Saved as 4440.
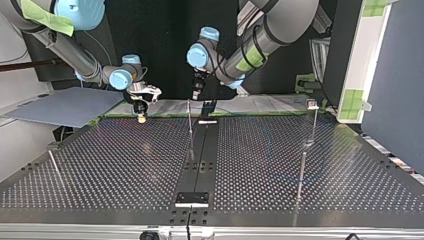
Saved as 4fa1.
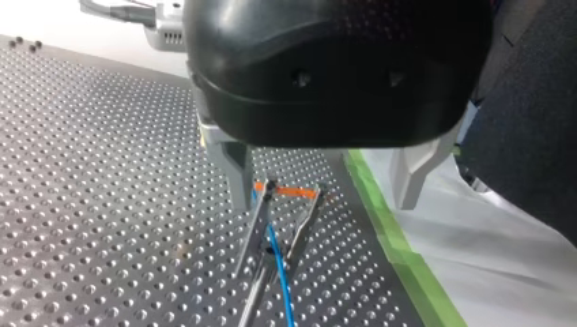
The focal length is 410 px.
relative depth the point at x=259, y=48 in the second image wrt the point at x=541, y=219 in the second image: -674 mm.
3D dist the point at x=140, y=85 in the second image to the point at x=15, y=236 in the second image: 415 mm.
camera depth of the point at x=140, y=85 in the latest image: 701 mm.
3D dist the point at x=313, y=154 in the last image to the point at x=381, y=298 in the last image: 302 mm.
